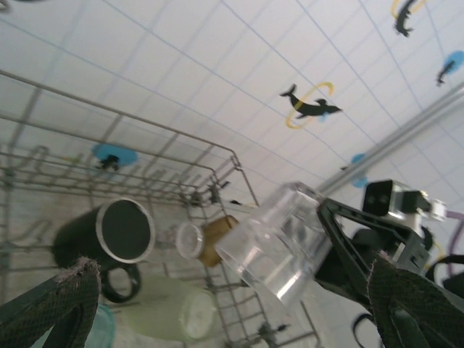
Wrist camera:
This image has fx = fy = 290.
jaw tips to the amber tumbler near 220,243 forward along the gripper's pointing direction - 11.0 centimetres.
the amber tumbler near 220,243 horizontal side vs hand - Left.
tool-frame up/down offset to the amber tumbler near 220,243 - 8.2 centimetres down.
